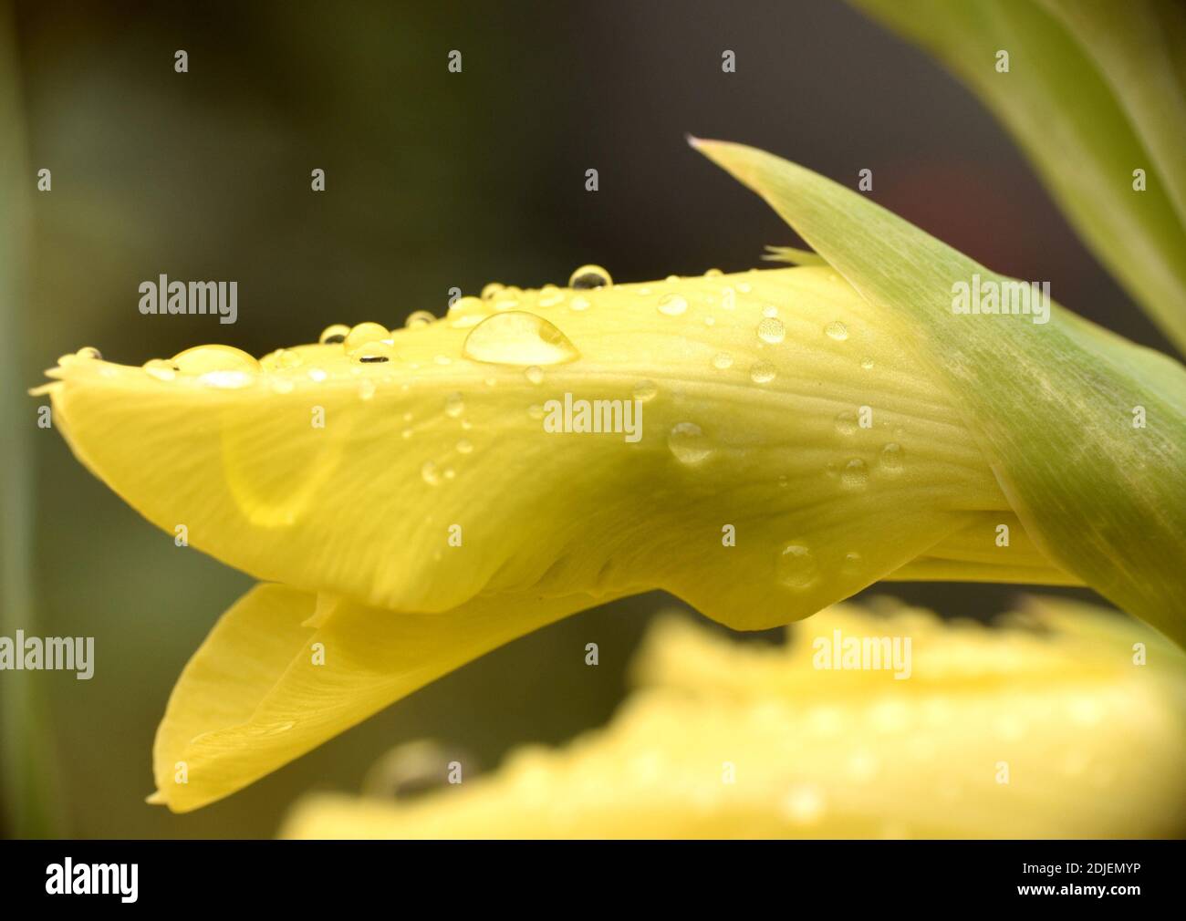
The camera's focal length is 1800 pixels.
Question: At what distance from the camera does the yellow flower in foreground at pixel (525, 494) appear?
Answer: 95 mm.

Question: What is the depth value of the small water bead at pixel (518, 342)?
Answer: Maybe 98 mm.

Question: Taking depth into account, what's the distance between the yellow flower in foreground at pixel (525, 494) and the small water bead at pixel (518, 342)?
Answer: It comes to 9 mm.

